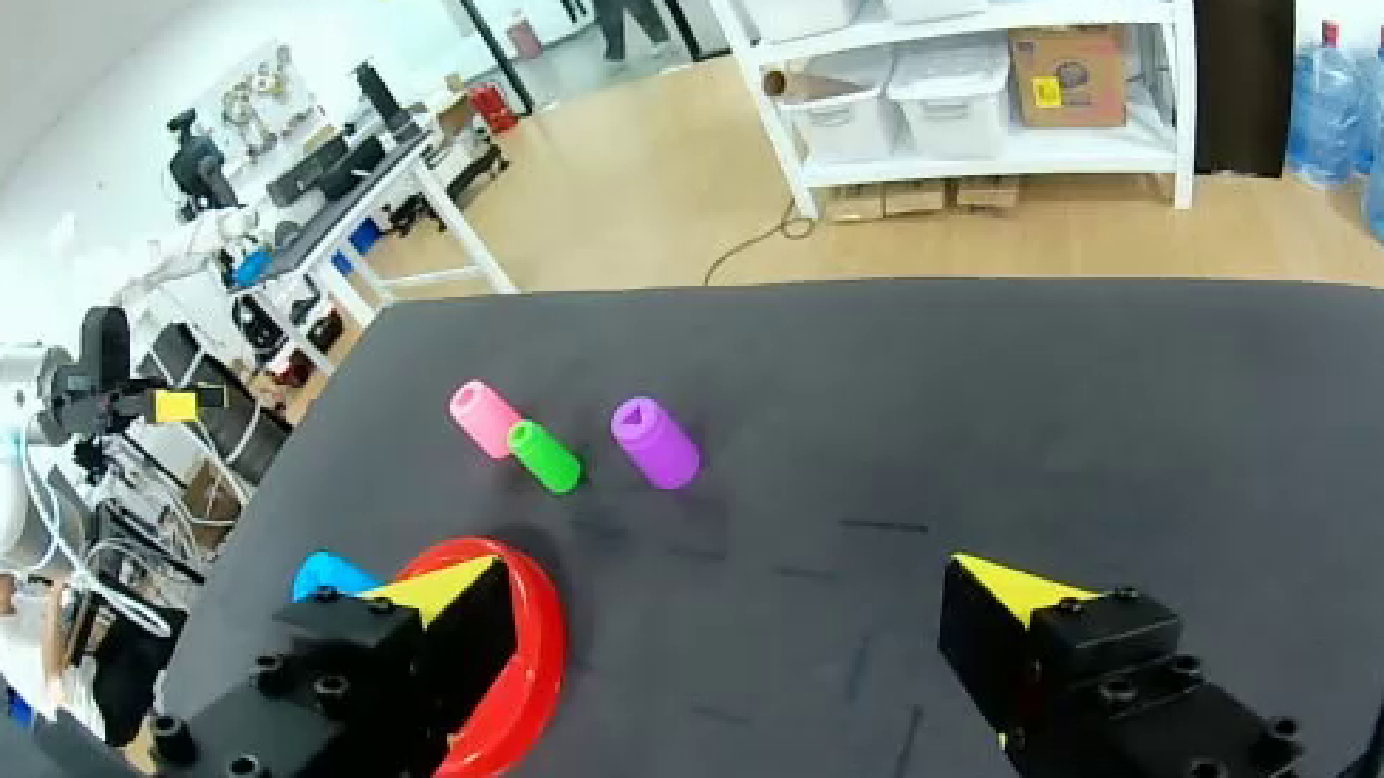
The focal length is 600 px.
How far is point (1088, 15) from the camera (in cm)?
98.7
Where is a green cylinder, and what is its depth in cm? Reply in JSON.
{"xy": [544, 459], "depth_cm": 37.1}
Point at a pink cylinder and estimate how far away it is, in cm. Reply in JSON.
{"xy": [476, 405], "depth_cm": 41.2}
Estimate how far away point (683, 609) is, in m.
0.302
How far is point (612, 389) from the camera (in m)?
0.448
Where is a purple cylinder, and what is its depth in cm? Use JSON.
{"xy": [646, 431], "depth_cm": 33.0}
